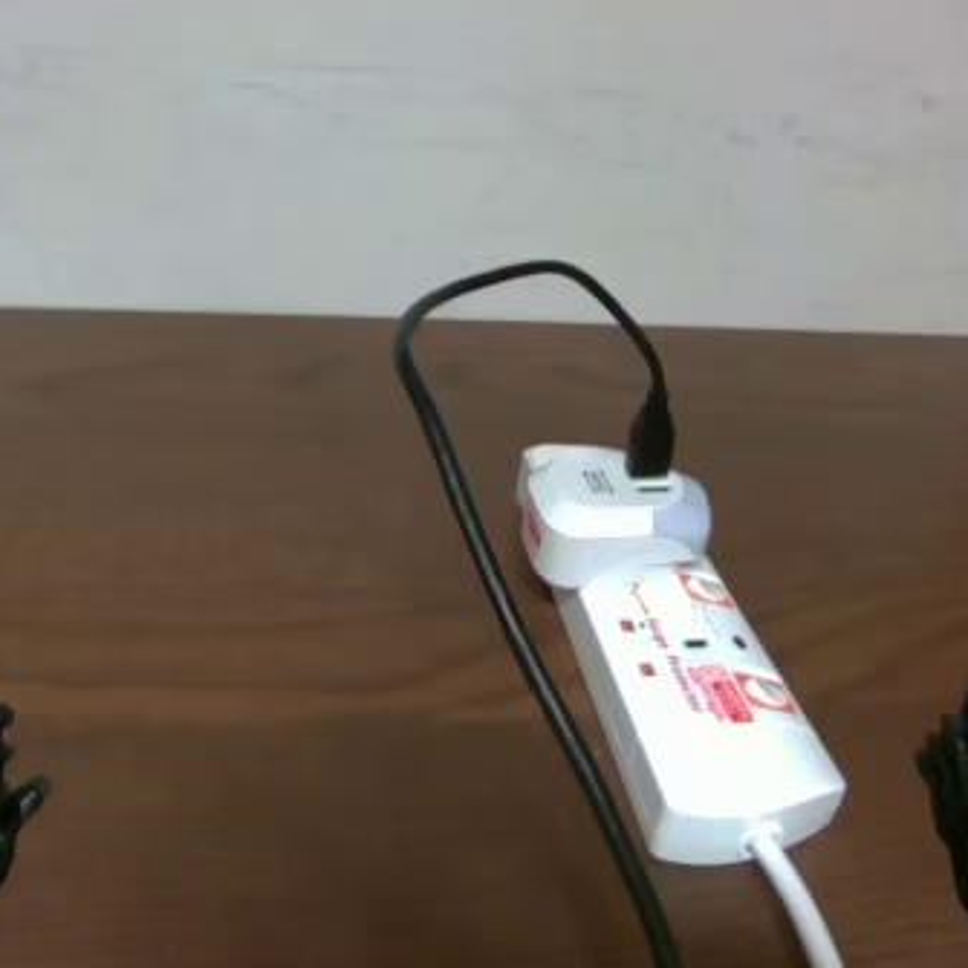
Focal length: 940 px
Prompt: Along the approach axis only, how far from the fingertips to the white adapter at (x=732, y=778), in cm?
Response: 14.2 cm

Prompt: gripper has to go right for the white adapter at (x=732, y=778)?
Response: yep

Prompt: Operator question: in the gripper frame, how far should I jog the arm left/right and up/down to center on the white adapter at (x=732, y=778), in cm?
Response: right: 8.4 cm, down: 13.7 cm

